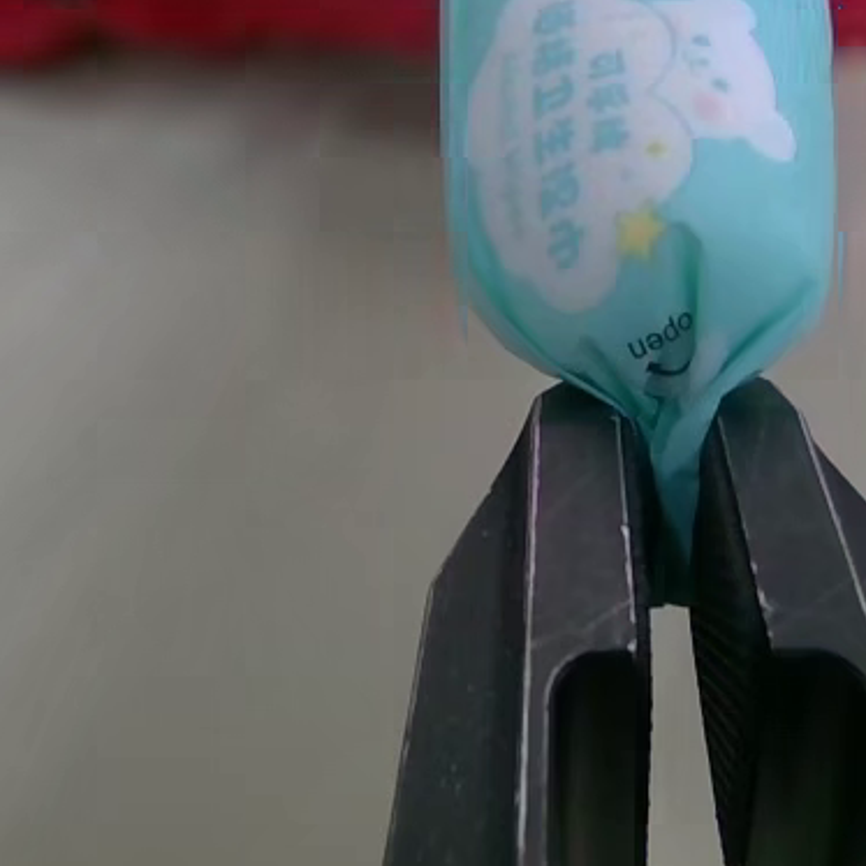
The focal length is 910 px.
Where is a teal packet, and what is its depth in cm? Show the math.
Pixel: (642, 112)
Opposite edges: (453, 238), (832, 226)
Size in the image = √((832 - 453)² + (238 - 226)²) = 379 px
Physical size ≈ 3.6 cm
Distance from the camera = focal length × physical size / size in the image = 910 × 3.6 / 379 = 8.6 cm
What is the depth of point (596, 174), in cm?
8.1
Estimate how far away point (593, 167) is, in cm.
8.1
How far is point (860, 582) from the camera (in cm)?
6.3
